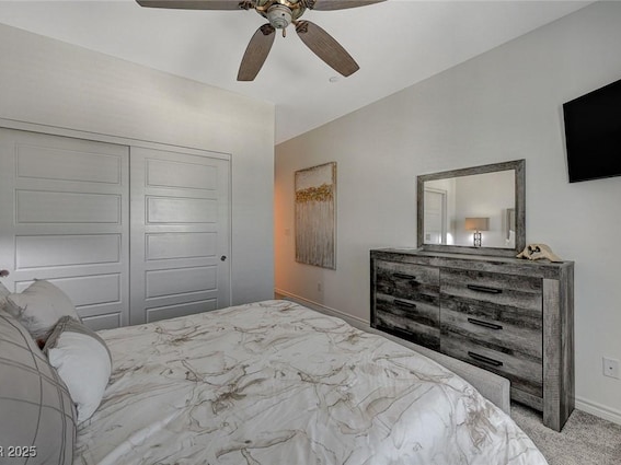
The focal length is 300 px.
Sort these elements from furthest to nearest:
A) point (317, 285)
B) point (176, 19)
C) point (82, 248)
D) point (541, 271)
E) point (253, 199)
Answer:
point (317, 285) → point (253, 199) → point (82, 248) → point (176, 19) → point (541, 271)

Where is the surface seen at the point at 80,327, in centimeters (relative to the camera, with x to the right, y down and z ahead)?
(-91, 38, 123)

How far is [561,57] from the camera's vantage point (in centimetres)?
200

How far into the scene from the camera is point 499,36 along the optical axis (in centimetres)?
223

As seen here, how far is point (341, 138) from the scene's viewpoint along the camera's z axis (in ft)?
12.8

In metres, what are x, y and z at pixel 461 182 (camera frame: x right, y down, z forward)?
(1.38, -0.46, 2.62)

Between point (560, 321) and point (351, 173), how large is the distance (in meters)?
2.64

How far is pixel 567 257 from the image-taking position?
197cm

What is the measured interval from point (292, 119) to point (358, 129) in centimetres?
100

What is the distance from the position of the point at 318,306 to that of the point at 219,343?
2883 mm

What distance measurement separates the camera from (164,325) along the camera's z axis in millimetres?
1838

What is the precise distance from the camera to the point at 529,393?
1.80 metres

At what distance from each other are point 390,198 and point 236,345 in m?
2.38

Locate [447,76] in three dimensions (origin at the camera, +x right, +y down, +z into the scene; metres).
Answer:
(1.28, -1.46, 2.71)

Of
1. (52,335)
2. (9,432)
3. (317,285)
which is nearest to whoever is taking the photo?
(9,432)

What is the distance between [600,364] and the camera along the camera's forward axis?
184 centimetres

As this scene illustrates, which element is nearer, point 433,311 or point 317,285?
point 433,311

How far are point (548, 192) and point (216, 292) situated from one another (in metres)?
3.15

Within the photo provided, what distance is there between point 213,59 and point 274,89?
2.35 ft

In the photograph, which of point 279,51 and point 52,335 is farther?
point 279,51

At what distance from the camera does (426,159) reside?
290 cm

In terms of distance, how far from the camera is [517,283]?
6.05ft
